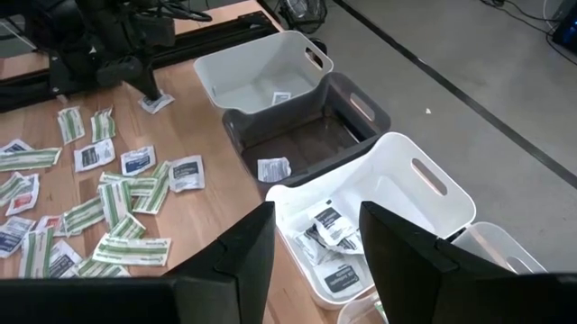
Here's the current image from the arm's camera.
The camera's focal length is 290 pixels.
Is the green-and-white strip packet at <117, 251> lost if only the right half of the frame is kept? Return JSON.
Answer:
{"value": "yes"}
A vertical line starts at the photo's centre and slides sideways. To cross the white packet at <187, 170> before reaching a side edge, which way should it slide, right or left? Return JSON.
Answer:
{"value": "left"}
